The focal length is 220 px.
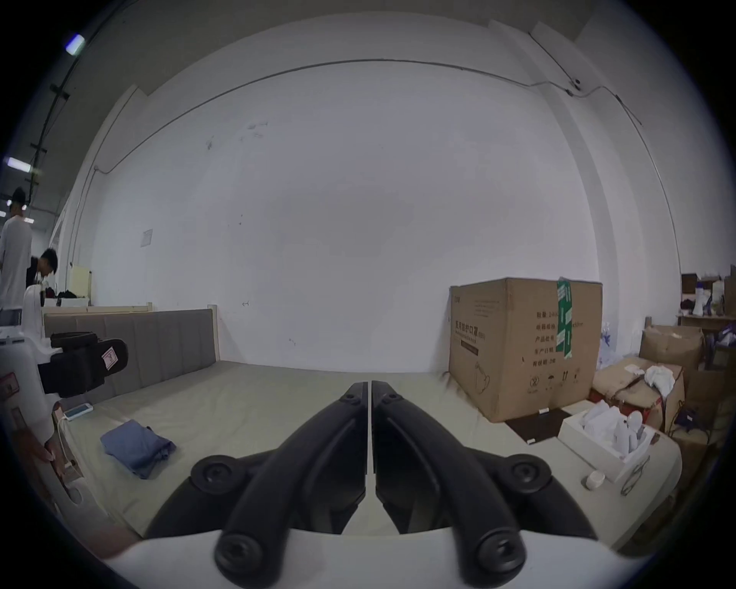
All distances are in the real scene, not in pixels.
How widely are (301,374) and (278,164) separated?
1.398m

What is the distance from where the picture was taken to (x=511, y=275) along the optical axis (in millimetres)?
1168

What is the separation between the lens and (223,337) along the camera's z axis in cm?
127.1

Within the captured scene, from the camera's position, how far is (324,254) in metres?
1.246

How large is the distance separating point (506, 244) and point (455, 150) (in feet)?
2.380

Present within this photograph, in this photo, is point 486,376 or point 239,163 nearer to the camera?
point 486,376

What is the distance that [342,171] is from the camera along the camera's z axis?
1254 mm

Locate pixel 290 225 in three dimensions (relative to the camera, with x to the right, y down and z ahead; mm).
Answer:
(-481, -431, 1262)

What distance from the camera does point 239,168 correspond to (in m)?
1.300

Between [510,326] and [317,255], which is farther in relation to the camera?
[317,255]

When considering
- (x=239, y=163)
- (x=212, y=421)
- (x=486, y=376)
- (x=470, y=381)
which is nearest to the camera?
(x=212, y=421)

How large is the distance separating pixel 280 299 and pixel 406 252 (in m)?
0.801

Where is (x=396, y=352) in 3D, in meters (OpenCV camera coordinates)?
(0.162, 0.331, 1.212)

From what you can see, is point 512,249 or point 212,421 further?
point 512,249

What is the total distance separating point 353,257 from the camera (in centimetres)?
123.7

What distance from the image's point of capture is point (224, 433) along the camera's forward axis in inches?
19.17

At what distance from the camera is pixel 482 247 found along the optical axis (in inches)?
46.80

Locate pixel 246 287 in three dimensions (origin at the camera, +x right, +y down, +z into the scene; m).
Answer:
(-0.784, -0.045, 1.269)

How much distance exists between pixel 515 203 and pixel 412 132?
2.817 ft

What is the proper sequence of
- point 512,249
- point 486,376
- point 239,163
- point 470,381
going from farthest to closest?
1. point 239,163
2. point 512,249
3. point 470,381
4. point 486,376

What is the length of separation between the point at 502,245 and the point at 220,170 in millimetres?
2165

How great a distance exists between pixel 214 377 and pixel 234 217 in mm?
1056

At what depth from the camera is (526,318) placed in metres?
0.579
